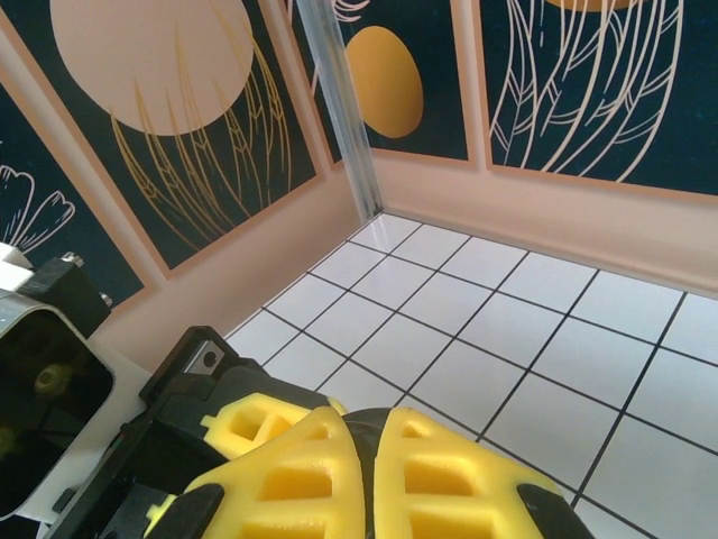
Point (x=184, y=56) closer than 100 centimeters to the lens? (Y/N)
Y.
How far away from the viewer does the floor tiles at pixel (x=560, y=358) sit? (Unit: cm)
50.4 centimeters.
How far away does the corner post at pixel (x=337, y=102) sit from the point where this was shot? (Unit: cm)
77.8 centimeters.
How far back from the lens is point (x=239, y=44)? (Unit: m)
0.647 meters.
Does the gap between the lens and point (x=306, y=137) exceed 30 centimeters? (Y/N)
Y.
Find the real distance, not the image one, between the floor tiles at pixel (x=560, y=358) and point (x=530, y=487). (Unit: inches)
19.4 inches.
